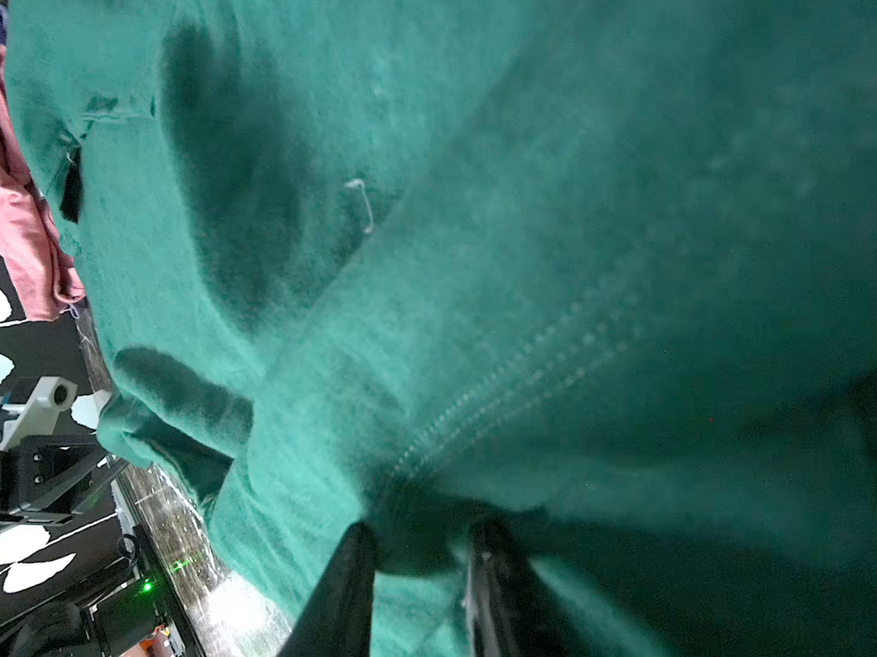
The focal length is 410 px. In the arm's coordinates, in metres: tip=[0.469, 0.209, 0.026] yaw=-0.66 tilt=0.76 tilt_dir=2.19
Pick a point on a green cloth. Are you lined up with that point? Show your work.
Green cloth: at (671, 144)
Going straight down, the gripper lands at: (420, 532)
Error right in the picture ≈ 0.040 m
Error up in the picture ≈ 0.078 m
Picture right, in the arm's axes = (cos(yaw), sin(yaw)) = (cos(-0.66), sin(-0.66)) = (0.790, -0.613)
Picture up, in the arm's axes = (-sin(yaw), cos(yaw)) = (0.613, 0.790)
Move = error right * picture right + error up * picture up = 0.040 * (0.790, -0.613) + 0.078 * (0.613, 0.790) = (0.079, 0.037) m
Goal = tip + move = (0.469, 0.209) + (0.079, 0.037) = (0.548, 0.246) m
Length of the move = sqrt(0.079^2 + 0.037^2) = 0.087 m
Lined up (within 0.02 m)? 0.087 >= 0.02, so no
